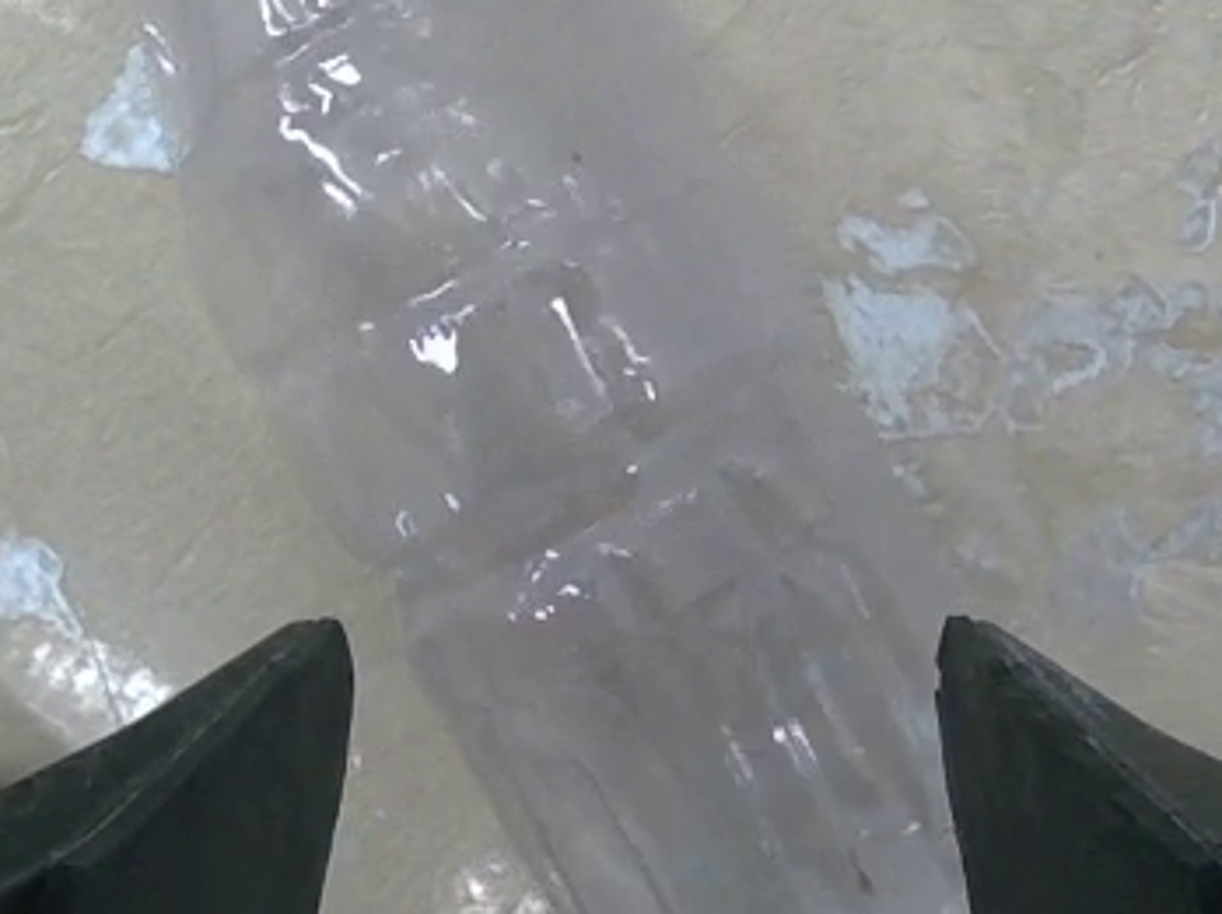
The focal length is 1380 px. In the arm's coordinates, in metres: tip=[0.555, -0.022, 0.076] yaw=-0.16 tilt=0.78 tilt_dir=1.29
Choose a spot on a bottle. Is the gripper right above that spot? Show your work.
Bottle: at (621, 579)
Going straight down, the gripper lands at: (616, 597)
Error right in the picture ≈ 0.001 m
Error up in the picture ≈ 0.002 m
Picture right, in the arm's axes = (cos(yaw), sin(yaw)) = (cos(-0.16), sin(-0.16)) = (0.987, -0.159)
Picture up, in the arm's axes = (-sin(yaw), cos(yaw)) = (0.159, 0.987)
Move = error right * picture right + error up * picture up = 0.001 * (0.987, -0.159) + 0.002 * (0.159, 0.987) = (0.001, 0.002) m
New position = tip + move = (0.555, -0.022) + (0.001, 0.002) = (0.556, -0.020) m
Length of the move = sqrt(0.001^2 + 0.002^2) = 0.002 m
Lined up (within 0.02 m)? 0.002 < 0.02, so yes
